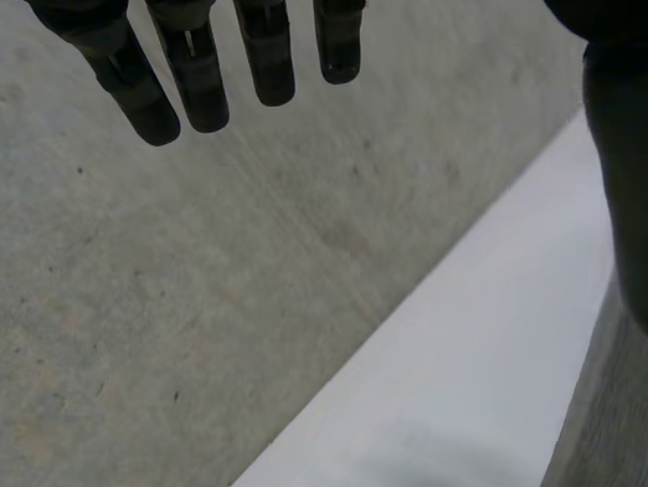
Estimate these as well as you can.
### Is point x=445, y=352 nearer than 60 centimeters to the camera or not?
Yes

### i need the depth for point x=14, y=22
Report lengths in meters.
0.468 meters

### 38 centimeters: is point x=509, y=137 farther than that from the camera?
Yes

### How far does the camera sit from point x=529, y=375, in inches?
11.8 inches

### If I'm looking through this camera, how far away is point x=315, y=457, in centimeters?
39.7 centimeters

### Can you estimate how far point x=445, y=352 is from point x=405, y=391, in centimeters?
4.7 centimeters

